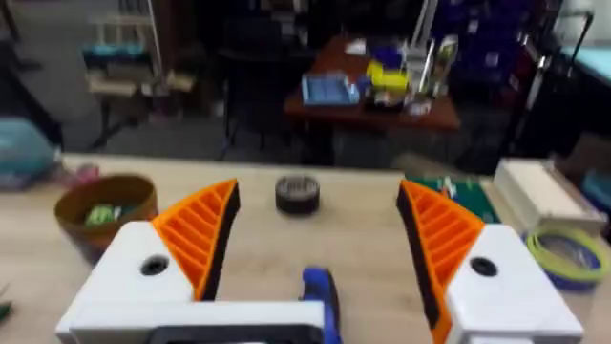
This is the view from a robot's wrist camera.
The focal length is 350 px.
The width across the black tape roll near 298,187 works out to 8.0 cm.
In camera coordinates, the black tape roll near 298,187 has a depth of 66.6 cm.
